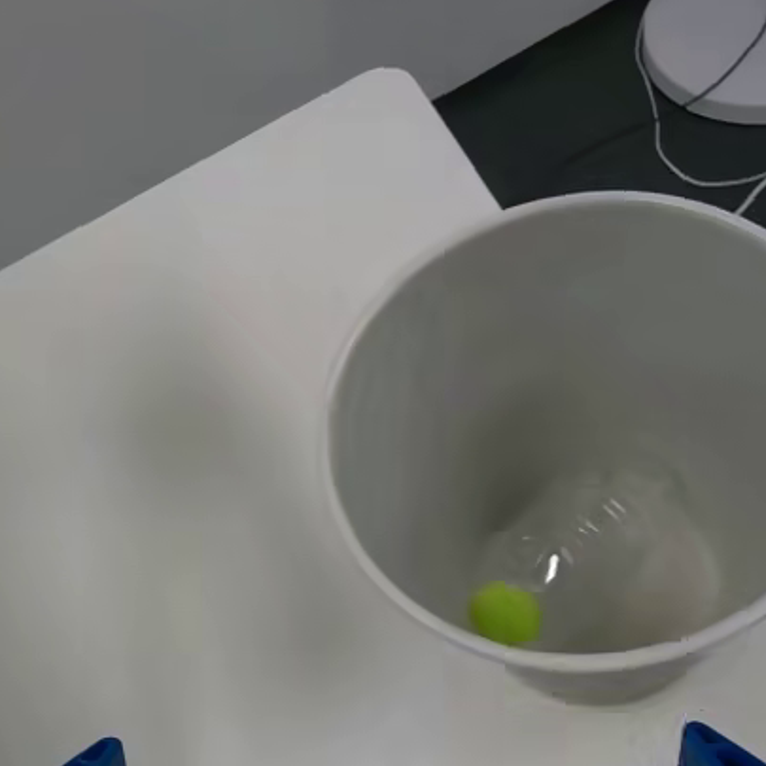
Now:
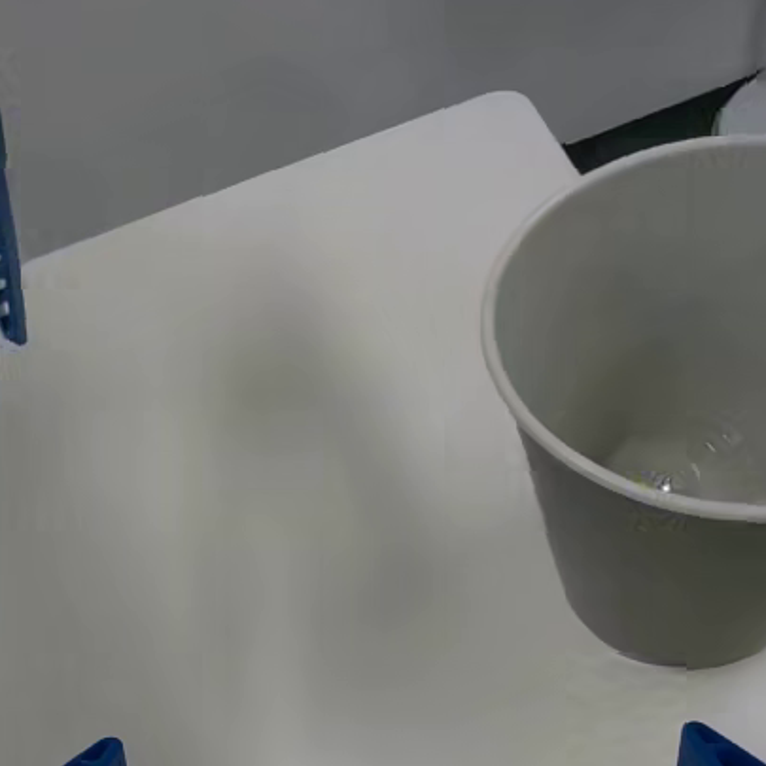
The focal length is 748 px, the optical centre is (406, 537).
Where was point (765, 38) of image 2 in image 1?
out of view
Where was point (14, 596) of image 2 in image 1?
out of view
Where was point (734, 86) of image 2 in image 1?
out of view
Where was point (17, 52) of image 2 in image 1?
out of view
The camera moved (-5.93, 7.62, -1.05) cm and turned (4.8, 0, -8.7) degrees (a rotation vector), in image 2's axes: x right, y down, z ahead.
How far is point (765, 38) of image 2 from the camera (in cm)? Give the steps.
Match in image 1: out of view, so can't triangulate
Depth ≈ 183.6 cm
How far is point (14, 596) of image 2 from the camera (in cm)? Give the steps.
Match in image 1: out of view, so can't triangulate
Depth ≈ 59.1 cm
